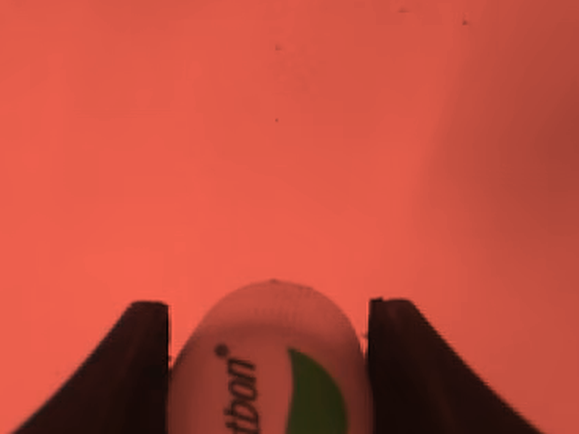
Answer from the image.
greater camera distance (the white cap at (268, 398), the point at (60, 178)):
point at (60, 178)
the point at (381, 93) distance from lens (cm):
17
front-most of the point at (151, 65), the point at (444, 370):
point at (444, 370)
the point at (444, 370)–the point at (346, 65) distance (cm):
9
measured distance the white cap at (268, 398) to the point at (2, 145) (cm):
10
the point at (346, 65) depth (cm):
16
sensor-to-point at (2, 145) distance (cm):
17
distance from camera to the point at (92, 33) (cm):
16
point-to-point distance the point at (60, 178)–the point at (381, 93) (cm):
7
